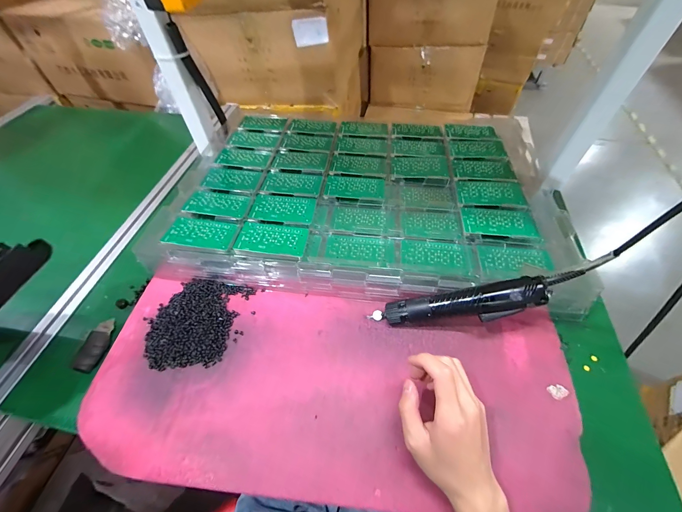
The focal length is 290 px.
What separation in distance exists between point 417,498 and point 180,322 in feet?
1.199

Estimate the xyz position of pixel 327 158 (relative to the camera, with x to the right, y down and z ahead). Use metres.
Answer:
(-0.026, -0.195, 0.584)

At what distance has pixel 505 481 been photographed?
1.036 feet

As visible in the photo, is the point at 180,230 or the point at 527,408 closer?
the point at 527,408

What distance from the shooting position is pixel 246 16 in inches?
33.74

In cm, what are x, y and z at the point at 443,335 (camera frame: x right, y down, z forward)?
(14.6, 11.2, 41.2)

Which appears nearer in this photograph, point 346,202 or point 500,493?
point 500,493

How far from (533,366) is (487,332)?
2.59 inches

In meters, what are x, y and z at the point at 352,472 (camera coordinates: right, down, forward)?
(0.012, 0.238, 0.321)

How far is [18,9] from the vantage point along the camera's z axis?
0.962 metres

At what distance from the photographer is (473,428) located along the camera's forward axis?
270 mm

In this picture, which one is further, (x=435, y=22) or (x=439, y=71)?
(x=439, y=71)

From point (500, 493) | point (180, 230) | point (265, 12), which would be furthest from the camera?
point (265, 12)

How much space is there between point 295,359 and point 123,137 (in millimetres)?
794

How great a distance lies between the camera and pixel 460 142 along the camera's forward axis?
0.604 meters

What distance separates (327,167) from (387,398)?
413mm

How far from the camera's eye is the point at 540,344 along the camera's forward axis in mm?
398

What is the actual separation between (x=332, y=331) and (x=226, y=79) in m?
1.022

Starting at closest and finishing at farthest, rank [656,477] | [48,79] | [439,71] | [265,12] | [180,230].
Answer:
[656,477]
[180,230]
[265,12]
[48,79]
[439,71]

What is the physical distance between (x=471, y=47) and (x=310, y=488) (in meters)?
1.607

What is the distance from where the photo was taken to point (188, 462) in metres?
0.331

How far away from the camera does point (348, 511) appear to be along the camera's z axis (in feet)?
1.525

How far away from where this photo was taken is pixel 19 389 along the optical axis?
1.324ft
